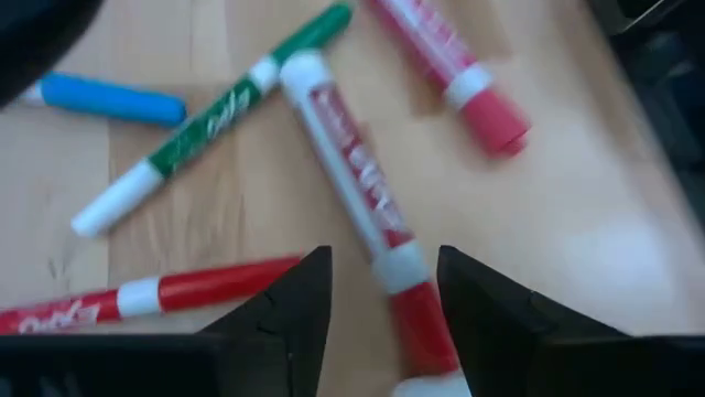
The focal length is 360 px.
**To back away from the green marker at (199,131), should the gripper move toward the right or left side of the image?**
right

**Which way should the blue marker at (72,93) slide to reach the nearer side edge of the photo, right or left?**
left

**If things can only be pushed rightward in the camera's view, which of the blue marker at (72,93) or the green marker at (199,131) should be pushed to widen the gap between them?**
the green marker

